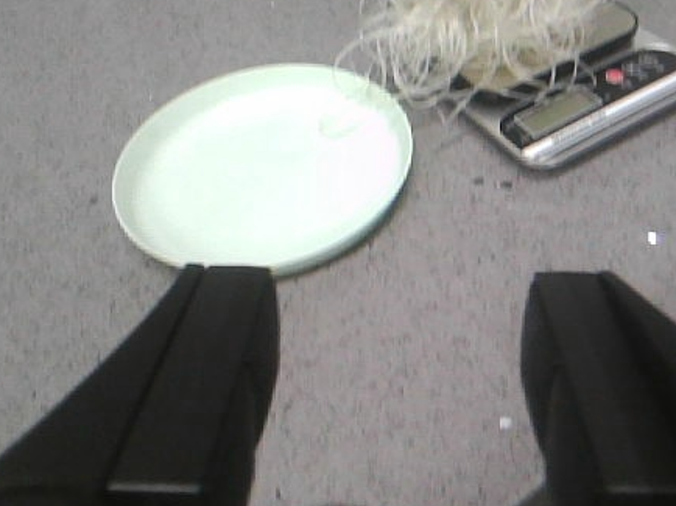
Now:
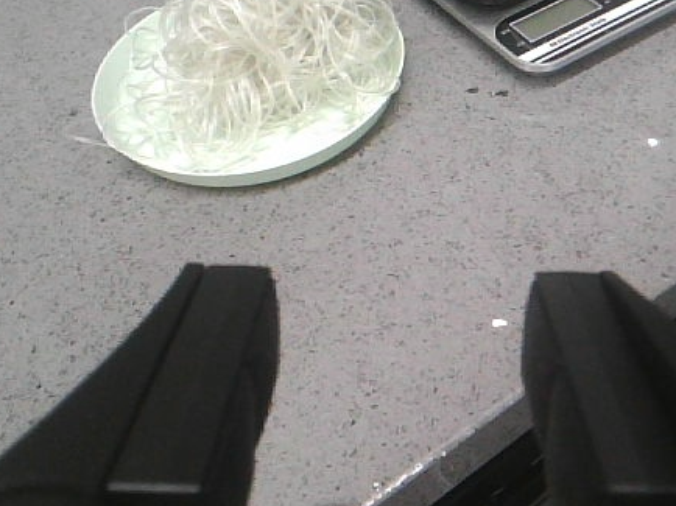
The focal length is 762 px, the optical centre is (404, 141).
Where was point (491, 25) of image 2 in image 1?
[495, 118]
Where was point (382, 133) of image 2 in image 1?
[391, 224]
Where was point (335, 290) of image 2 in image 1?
[346, 387]
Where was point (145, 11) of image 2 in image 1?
[163, 97]
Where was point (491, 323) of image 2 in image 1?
[497, 422]
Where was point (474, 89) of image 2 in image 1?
[479, 181]
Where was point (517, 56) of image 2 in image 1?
[521, 150]
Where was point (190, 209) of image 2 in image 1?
hidden
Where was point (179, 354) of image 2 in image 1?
on the gripper
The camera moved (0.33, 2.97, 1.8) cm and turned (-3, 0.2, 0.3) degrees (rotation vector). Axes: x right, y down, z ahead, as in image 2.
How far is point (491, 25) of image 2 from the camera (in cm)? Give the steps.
In image 1: (495, 118)
Lens distortion: small
Corrected for the turn = (495, 118) rotated by (3, -0.2, -0.3) degrees = (492, 78)
Disparity in y = 78 - 25 = 53 px
Pixels from centre = 78 - 141 = -63 px
Depth = (focal length * move down - pixels from centre * move ahead) / disparity = (762 * 2.97 - (-63) * 1.8) / 53 = (2263.14 - (-113.4)) / 53 = 2376.54 / 53 = 44.8 cm
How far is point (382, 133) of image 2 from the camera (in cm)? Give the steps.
In image 1: (391, 224)
Lens distortion: small
Corrected for the turn = (391, 224) rotated by (3, -0.2, -0.3) degrees = (389, 184)
Disparity in y = 184 - 133 = 51 px
Pixels from centre = 184 - 141 = 43 px
Depth = (focal length * move down - pixels from centre * move ahead) / disparity = (762 * 2.97 - 43 * 1.8) / 51 = (2263.14 - 77.4) / 51 = 2185.74 / 51 = 42.9 cm
